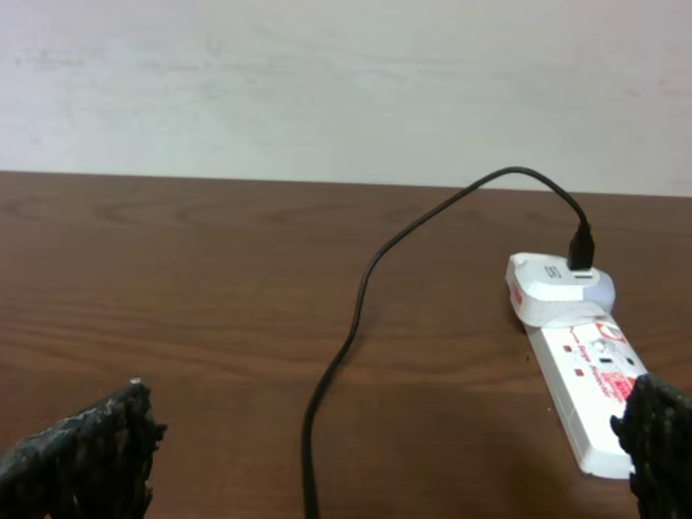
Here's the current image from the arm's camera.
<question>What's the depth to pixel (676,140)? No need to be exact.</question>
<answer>Its depth is about 55 cm.</answer>
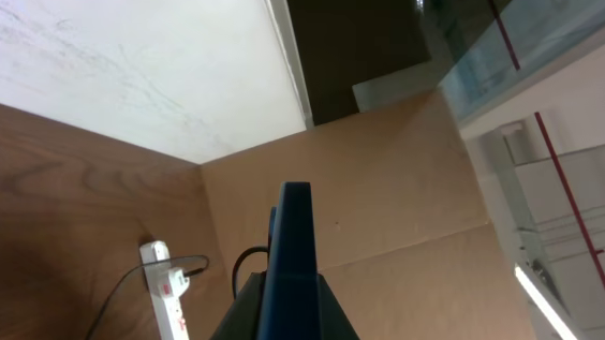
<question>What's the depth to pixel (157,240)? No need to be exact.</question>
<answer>Its depth is about 71 cm.</answer>
